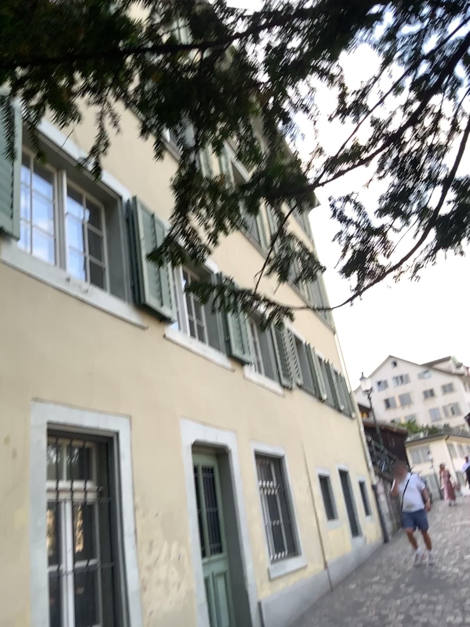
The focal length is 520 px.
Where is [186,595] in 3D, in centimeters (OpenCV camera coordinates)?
(-43, 244, 452)

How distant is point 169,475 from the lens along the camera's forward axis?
4.77 m

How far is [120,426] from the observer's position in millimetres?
4246

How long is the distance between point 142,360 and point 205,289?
3.36m

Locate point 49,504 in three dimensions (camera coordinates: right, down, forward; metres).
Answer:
(-1.30, 1.34, 3.63)

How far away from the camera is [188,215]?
1.18 meters

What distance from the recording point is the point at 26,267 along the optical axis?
147 inches

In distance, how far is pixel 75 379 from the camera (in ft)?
13.0

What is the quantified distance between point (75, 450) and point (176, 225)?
10.4 ft

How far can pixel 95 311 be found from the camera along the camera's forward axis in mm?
4406

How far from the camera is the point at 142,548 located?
13.6 feet

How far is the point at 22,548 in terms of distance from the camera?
10.0ft

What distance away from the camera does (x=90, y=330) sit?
4277mm

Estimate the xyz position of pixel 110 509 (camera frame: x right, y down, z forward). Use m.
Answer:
(-0.98, 1.53, 4.06)
